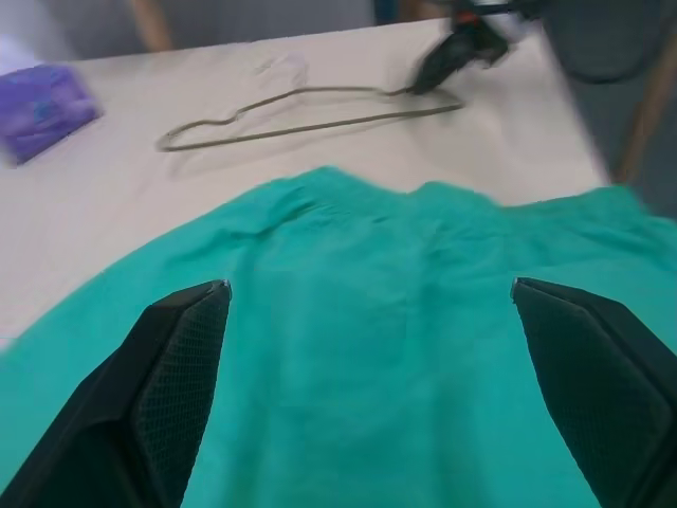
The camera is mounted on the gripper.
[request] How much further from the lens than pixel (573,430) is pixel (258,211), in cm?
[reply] My estimate is 21.7cm.
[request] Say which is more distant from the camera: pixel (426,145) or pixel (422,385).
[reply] I think pixel (426,145).
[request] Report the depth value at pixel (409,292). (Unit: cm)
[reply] The depth is 22.1cm.
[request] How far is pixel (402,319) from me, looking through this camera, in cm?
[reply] About 21.2cm from the camera.
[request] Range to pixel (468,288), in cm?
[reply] It's about 21.9cm away.
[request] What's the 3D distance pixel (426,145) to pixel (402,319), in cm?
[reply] roughly 19.3cm
